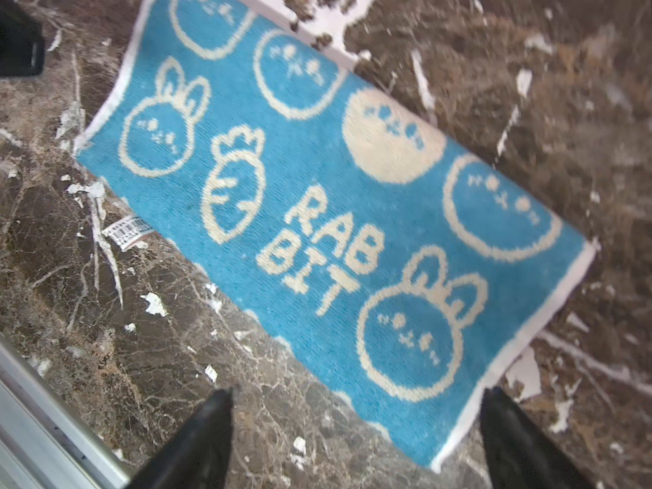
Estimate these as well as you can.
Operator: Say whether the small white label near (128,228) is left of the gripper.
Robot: yes
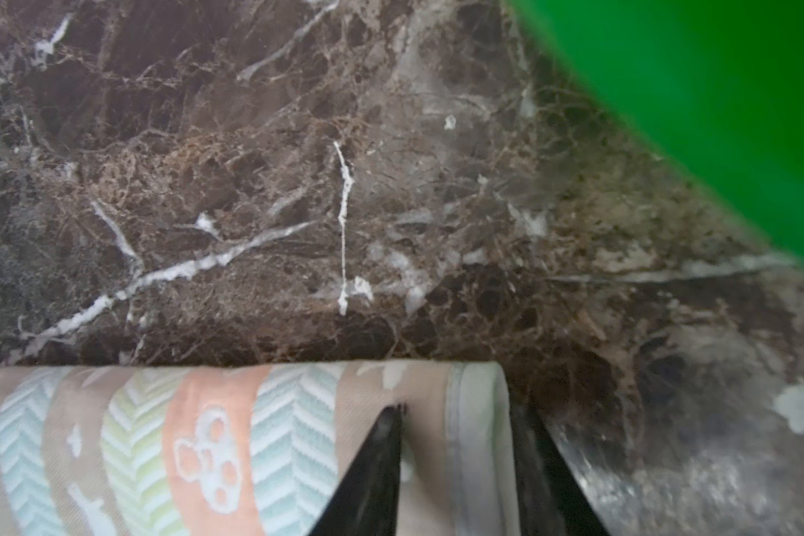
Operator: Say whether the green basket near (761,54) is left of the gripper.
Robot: no
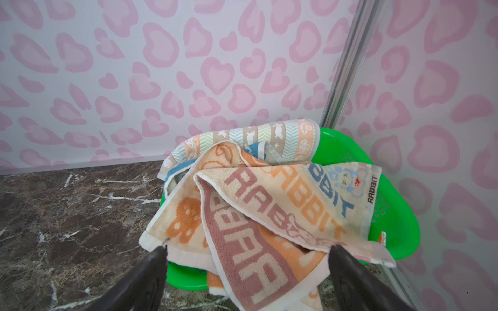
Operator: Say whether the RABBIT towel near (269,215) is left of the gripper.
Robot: no
